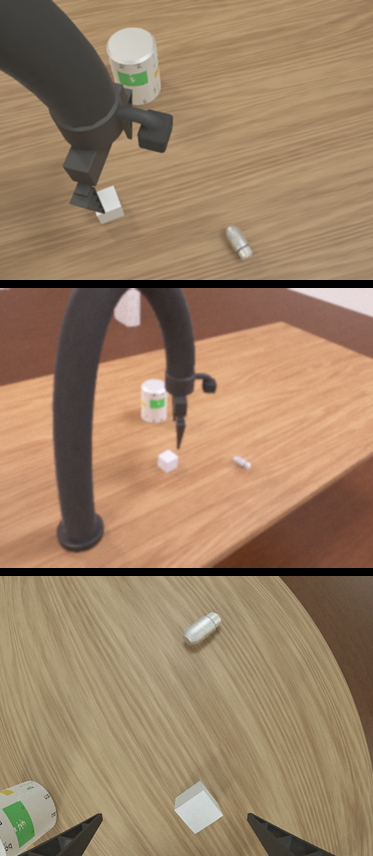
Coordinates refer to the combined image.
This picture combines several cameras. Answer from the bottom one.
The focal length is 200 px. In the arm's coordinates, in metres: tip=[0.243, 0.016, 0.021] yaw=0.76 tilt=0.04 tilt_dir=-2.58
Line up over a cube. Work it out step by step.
Cube: pixel (197, 807)
Going straight down, the gripper lands at: (177, 785)
Error right in the image ≈ 0.019 m
Error up in the image ≈ -0.013 m
Image right, in the arm's axes = (cos(yaw), sin(yaw)) = (cos(0.76), sin(0.76)) = (0.725, 0.689)
Image up, in the arm's axes = (-sin(yaw), cos(yaw)) = (-0.689, 0.725)
Move = error right · image right + error up · image up = 0.019 · (0.725, 0.689) + (-0.013) · (-0.689, 0.725) = (0.023, 0.004) m
Target = tip + move = (0.243, 0.016) + (0.023, 0.004) = (0.266, 0.020) m
Distance to move = √(0.023² + 0.004²) = 0.023 m
Lined up already (within 0.02 m)? 0.023 ≥ 0.02, so no
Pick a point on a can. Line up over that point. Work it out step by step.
Can: pixel (14, 820)
Going straight down, the gripper lands at: (177, 785)
Error right in the image ≈ -0.164 m
Error up in the image ≈ -0.028 m
Image right, in the arm's axes = (cos(yaw), sin(yaw)) = (cos(0.76), sin(0.76)) = (0.725, 0.689)
Image up, in the arm's axes = (-sin(yaw), cos(yaw)) = (-0.689, 0.725)
Move = error right · image right + error up · image up = -0.164 · (0.725, 0.689) + (-0.028) · (-0.689, 0.725) = (-0.100, -0.133) m
Target = tip + move = (0.243, 0.016) + (-0.100, -0.133) = (0.143, -0.117) m
Distance to move = √((-0.100)² + (-0.133)²) = 0.166 m
Lined up already (within 0.02 m)? 0.166 ≥ 0.02, so no
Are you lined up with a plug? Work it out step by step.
Plug: pixel (201, 628)
Going straight down, the gripper lands at: (177, 785)
Error right in the image ≈ 0.025 m
Error up in the image ≈ 0.165 m
Image right, in the arm's axes = (cos(yaw), sin(yaw)) = (cos(0.76), sin(0.76)) = (0.725, 0.689)
Image up, in the arm's axes = (-sin(yaw), cos(yaw)) = (-0.689, 0.725)
Move = error right · image right + error up · image up = 0.025 · (0.725, 0.689) + 0.165 · (-0.689, 0.725) = (-0.096, 0.137) m
Target = tip + move = (0.243, 0.016) + (-0.096, 0.137) = (0.147, 0.153) m
Distance to move = √((-0.096)² + 0.137²) = 0.167 m
Lined up (within 0.02 m)? 0.167 ≥ 0.02, so no
